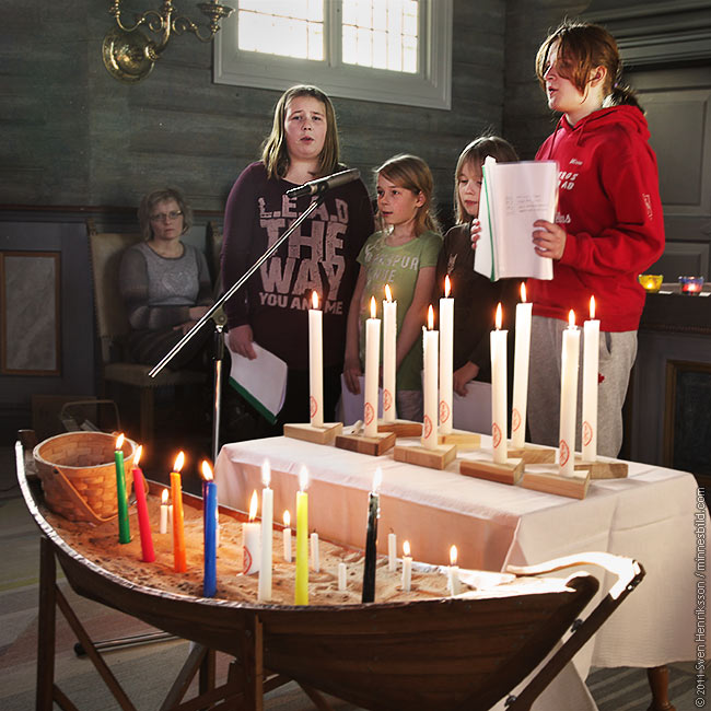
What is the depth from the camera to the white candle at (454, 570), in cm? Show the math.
Edge pixels: (453, 544), (453, 595)
True size across the view ≈ 7.2 cm
Size in the image = 595 - 544 = 51 px
Focal length ≈ 940 px
Distance = focal length × true size / size in the image = 940 × 7.2 / 51 = 132.7 cm
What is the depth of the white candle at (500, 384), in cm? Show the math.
Edge pixels: (499, 304), (498, 463)
True size across the view ≈ 27.5 cm
Size in the image = √((499 - 498)² + (463 - 304)²) = 159 px
Distance = focal length × true size / size in the image = 940 × 27.5 / 159 = 162.6 cm
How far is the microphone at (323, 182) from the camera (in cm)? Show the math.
Edge pixels: (288, 197), (359, 172)
True size across the view ≈ 18.6 cm
Size in the image = √((359 - 288)² + (197 - 172)²) = 75 px
Distance = focal length × true size / size in the image = 940 × 18.6 / 75 = 233.1 cm
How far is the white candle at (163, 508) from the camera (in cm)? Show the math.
Edge pixels: (165, 488), (163, 534)
True size across the view ≈ 8.0 cm
Size in the image = √((165 - 163)² + (534 - 488)²) = 46 px
Distance = focal length × true size / size in the image = 940 × 8.0 / 46 = 163.5 cm
